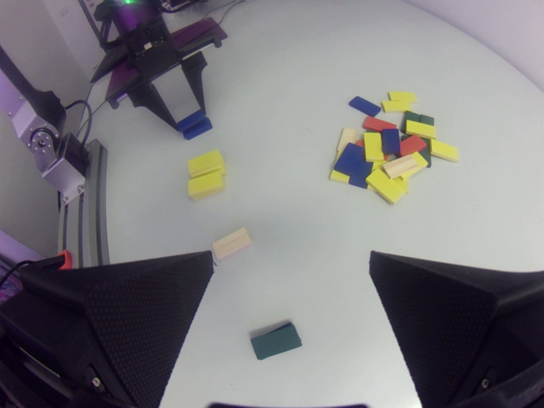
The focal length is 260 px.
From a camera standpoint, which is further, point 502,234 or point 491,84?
point 491,84

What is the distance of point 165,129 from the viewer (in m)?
0.392

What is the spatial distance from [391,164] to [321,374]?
227 mm

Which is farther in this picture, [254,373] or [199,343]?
[199,343]

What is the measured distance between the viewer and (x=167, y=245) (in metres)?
0.287

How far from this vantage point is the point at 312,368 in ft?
0.650

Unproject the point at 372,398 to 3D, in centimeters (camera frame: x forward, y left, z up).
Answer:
(17.1, -8.4, -17.7)

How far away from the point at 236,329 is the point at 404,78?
0.432 m

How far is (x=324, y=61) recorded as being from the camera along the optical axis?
40.5cm

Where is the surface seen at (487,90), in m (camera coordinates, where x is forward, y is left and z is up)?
(0.312, -0.384, 0.203)

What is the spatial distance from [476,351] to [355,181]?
0.246 m

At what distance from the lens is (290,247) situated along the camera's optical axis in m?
0.258

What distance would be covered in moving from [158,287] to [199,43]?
303 millimetres

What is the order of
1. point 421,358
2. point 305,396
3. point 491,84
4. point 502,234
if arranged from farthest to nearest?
point 491,84 > point 502,234 > point 305,396 > point 421,358

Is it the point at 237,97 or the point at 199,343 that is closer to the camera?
the point at 199,343

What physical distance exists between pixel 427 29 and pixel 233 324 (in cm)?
70.6

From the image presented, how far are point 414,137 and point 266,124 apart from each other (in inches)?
7.81

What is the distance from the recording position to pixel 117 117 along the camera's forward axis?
18.00 inches

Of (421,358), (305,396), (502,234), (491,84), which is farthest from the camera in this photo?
(491,84)

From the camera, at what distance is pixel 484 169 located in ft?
0.816

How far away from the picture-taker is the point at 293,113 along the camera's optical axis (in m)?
0.349

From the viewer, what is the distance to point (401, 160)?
263 mm

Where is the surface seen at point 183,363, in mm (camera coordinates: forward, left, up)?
(218, 93, -163)
